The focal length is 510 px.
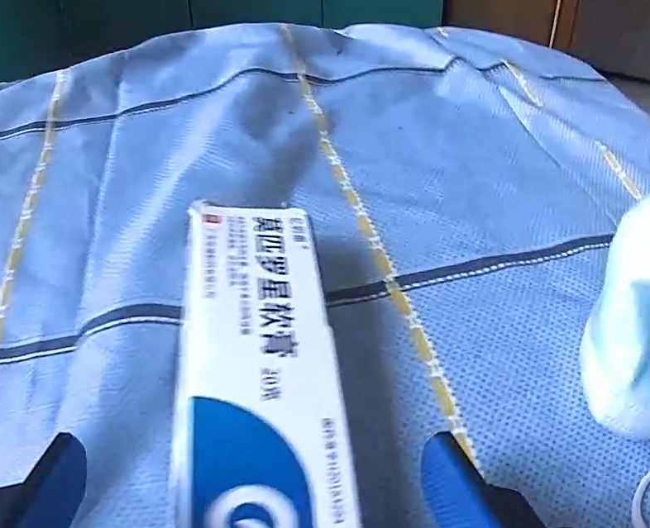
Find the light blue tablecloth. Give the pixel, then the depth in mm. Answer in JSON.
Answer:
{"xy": [124, 239], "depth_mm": 193}

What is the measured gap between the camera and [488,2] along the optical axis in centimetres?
130.0

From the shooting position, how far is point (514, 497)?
0.088 m

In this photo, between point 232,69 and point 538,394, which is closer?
point 538,394

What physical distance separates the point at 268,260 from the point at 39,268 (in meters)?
0.102

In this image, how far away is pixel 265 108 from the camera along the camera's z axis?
258 millimetres

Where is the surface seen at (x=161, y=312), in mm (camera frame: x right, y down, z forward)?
(-55, 16, 165)

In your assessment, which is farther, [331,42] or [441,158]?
[331,42]

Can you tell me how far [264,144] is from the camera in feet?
0.765

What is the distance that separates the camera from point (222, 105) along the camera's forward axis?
0.843 ft

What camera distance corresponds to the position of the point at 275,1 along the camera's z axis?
1473 mm

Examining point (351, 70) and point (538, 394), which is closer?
point (538, 394)

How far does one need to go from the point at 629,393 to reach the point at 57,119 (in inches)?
12.08

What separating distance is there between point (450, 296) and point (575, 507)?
0.285ft

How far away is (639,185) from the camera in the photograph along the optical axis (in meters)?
0.241

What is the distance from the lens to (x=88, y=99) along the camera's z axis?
0.276 meters

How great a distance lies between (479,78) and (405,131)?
3.27 inches

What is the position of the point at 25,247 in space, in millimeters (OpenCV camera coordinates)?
(-129, -9, 194)
